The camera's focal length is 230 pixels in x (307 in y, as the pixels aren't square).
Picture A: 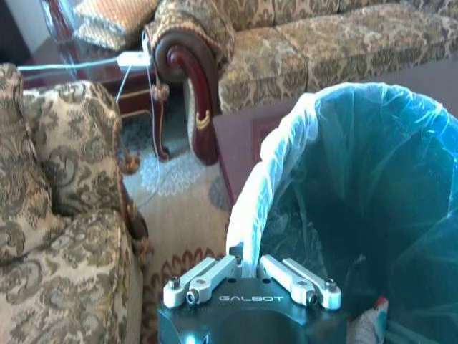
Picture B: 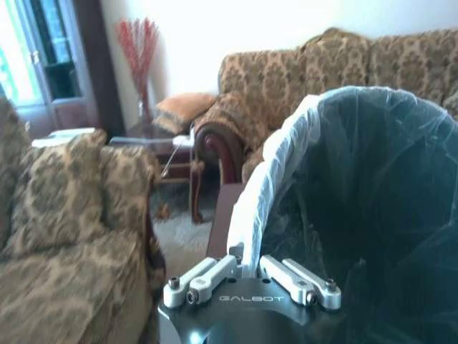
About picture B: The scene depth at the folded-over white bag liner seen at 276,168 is 0.19 m.
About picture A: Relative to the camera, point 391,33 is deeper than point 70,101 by 0.70 m.
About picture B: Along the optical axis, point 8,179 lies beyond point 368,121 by 0.83 m.
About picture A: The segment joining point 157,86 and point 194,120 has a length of 0.24 m.
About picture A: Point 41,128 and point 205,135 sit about 0.78 m from each other.
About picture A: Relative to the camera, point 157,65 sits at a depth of 1.16 m.
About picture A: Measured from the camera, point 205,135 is 1.34 m away.
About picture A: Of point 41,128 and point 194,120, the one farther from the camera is point 194,120.
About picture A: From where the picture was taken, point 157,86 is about 1.23 m away.
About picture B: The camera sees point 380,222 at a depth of 0.25 m.
